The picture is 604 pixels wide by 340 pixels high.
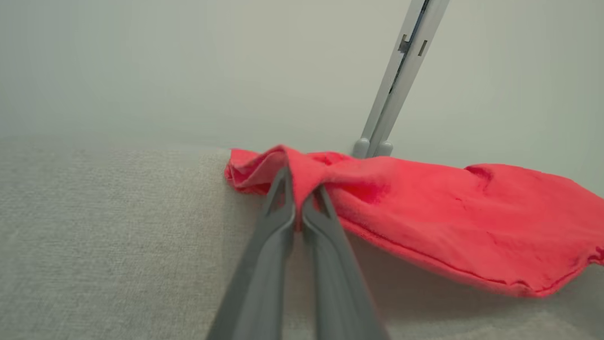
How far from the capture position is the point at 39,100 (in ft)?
1.814

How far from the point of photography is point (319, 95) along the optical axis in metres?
0.651

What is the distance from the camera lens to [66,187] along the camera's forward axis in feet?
0.694

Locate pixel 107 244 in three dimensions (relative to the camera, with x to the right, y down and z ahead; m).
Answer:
(-0.131, 0.051, 0.177)

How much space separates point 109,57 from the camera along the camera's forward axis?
53.1cm

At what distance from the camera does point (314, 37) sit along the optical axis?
0.575m

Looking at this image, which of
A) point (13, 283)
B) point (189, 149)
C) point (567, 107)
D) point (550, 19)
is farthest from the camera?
point (567, 107)

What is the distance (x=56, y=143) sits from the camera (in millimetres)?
259

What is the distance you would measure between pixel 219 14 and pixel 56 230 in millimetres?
489

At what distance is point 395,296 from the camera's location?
0.195 metres

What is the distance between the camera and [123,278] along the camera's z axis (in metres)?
0.161

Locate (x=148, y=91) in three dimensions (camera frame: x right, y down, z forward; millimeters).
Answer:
(-339, -172, 583)

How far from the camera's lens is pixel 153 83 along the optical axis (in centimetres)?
57.5

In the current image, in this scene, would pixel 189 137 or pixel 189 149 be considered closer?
pixel 189 149

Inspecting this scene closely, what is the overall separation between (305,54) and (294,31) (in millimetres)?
52

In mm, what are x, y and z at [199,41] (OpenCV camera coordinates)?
(-208, -262, 543)

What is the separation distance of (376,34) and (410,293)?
551mm

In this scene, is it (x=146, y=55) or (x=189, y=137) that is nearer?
(x=146, y=55)

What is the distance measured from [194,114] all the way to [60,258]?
513 mm

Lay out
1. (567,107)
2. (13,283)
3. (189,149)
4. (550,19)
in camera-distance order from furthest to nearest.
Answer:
(567,107), (550,19), (189,149), (13,283)

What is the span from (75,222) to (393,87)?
2.177ft

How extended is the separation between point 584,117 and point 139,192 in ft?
3.704

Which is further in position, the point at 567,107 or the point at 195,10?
the point at 567,107
